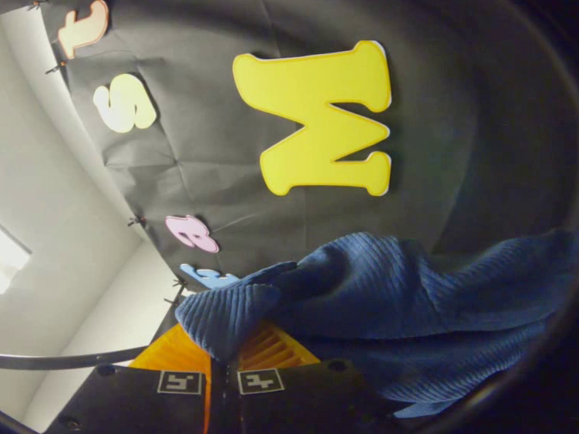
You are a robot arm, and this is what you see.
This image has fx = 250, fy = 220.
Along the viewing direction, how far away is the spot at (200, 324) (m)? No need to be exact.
0.09
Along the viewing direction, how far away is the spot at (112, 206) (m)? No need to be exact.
1.81
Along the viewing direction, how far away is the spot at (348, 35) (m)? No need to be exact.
0.31
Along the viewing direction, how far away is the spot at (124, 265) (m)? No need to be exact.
2.02
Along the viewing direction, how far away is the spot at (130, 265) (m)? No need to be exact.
2.07
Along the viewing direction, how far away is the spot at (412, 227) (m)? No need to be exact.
0.55
